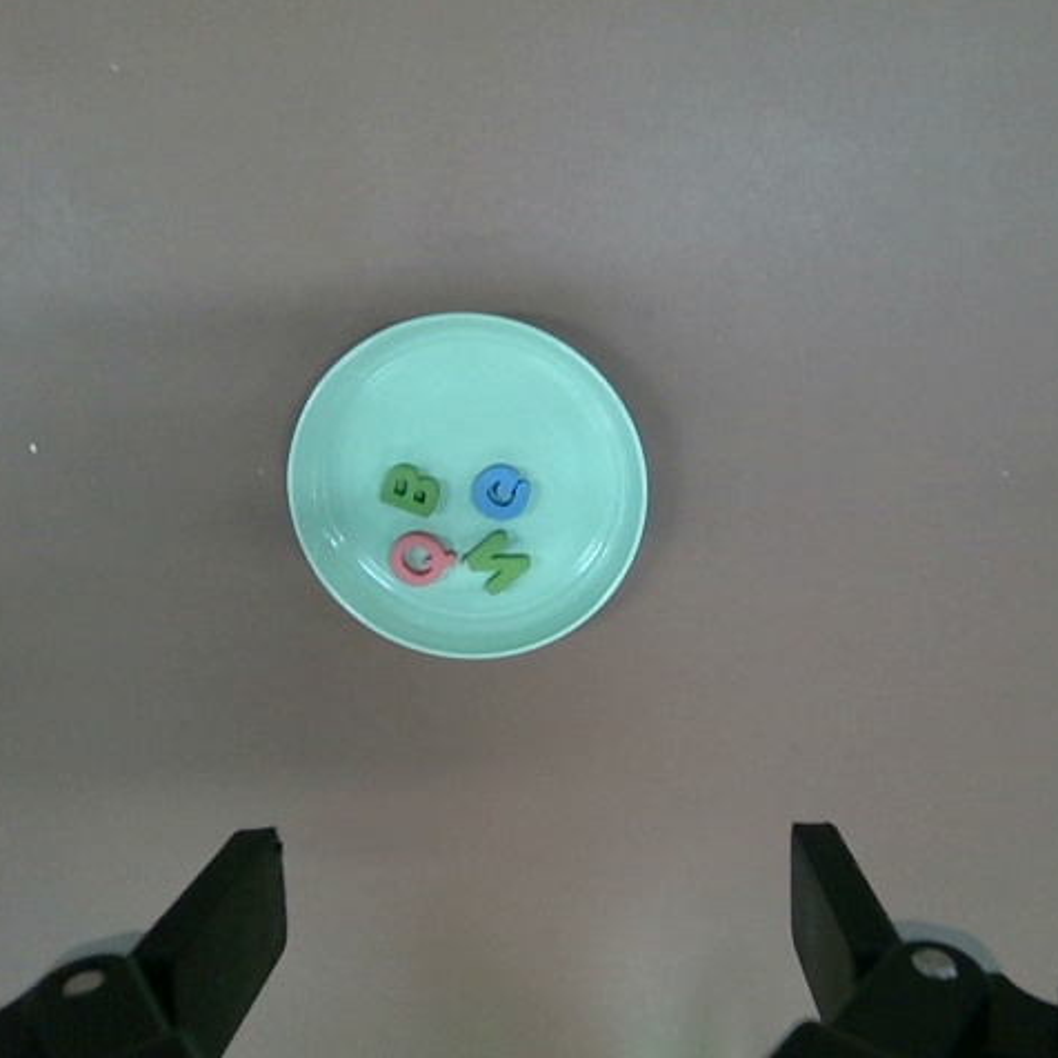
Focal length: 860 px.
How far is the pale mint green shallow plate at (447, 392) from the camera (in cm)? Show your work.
Real size ≈ 19.8 cm
Opposite edges: (290, 485), (645, 485)
Size in pixels = 645 - 290 = 355 px
Depth = focal length · real size / size in pixels = 860 · 19.8 / 355 = 48.0 cm
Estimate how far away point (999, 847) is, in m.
0.575
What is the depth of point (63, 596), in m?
0.518
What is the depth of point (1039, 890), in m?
0.586
